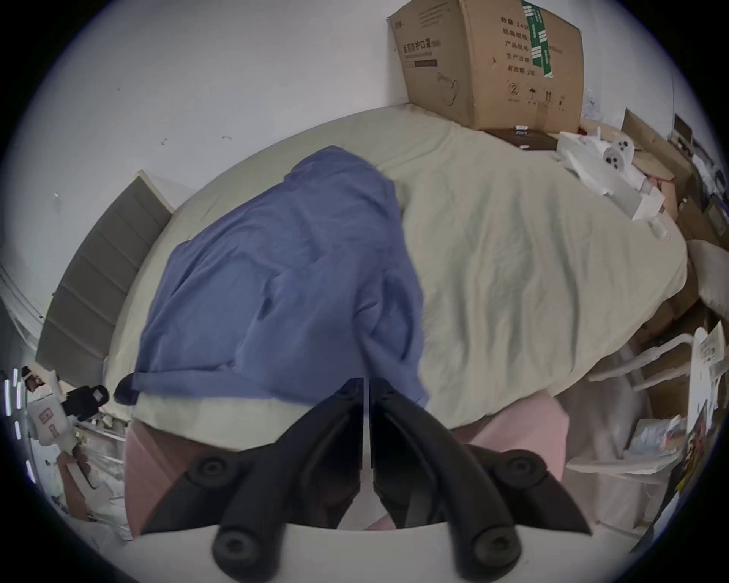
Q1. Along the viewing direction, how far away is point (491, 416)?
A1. around 15.2cm

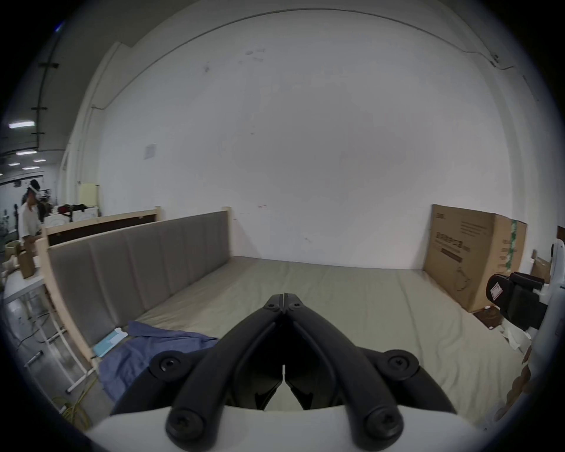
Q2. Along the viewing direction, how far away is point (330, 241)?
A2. around 110.7cm

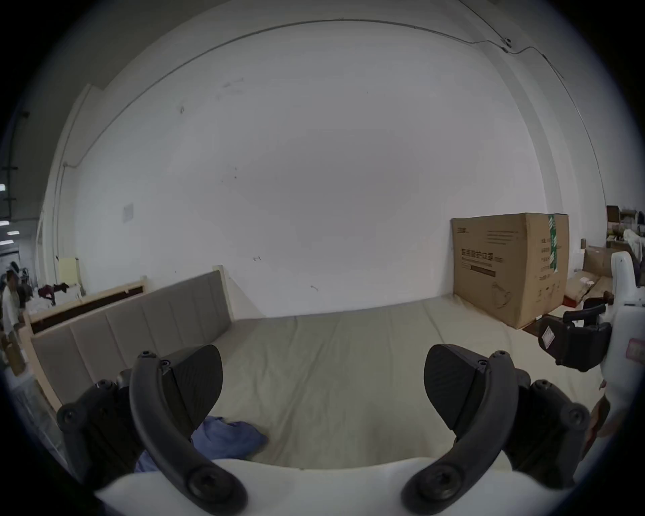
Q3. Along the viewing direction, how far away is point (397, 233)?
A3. around 107.2cm

